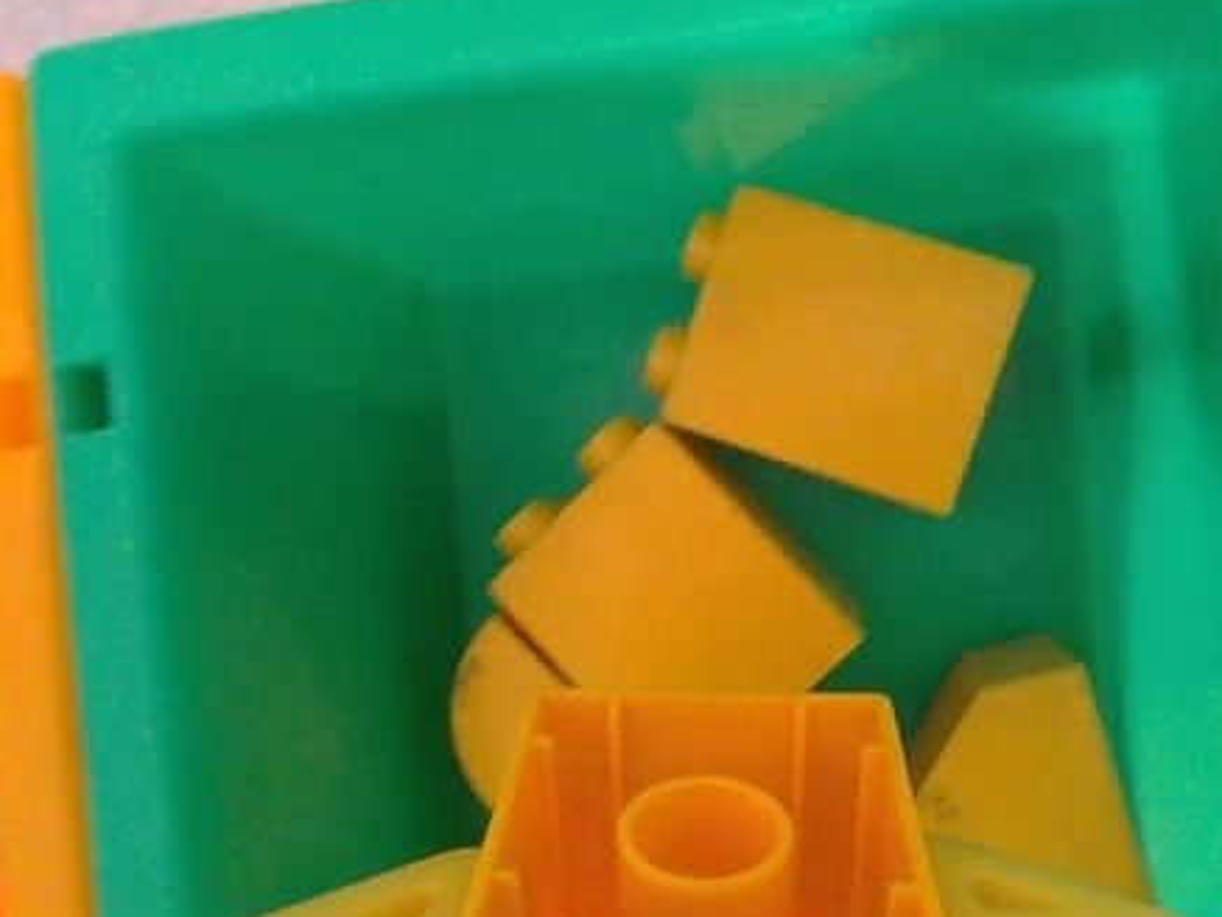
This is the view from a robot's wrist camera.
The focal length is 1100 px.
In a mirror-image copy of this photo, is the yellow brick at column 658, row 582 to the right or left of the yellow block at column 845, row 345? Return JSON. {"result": "right"}
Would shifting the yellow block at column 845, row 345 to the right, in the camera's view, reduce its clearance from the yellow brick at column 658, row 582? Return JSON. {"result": "no"}
